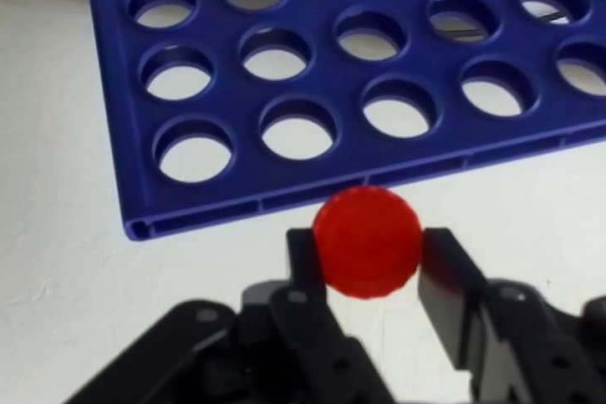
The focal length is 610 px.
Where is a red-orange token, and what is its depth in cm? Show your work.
Location: (368, 228)
Opposite edges: (357, 187), (382, 295)
Apparent span = √((382 − 357)² + (295 − 187)²) = 111 px
True span ≈ 2.9 cm
Depth = focal length × true span ÷ apparent span = 610 × 2.9 ÷ 111 = 15.9 cm
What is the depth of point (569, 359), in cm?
9.8
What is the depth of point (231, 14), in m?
0.22
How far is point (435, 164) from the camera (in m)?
0.20
